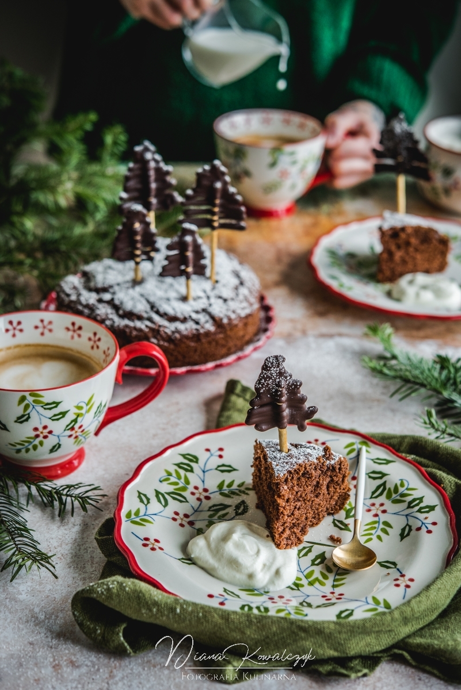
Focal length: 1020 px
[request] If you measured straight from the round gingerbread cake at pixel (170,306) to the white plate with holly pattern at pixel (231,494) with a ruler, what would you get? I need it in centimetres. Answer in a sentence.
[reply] I'd say 20.0 cm.
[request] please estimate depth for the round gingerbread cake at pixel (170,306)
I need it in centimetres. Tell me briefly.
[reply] Somewhere near 82.4 cm.
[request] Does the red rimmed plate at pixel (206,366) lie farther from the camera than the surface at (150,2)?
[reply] no
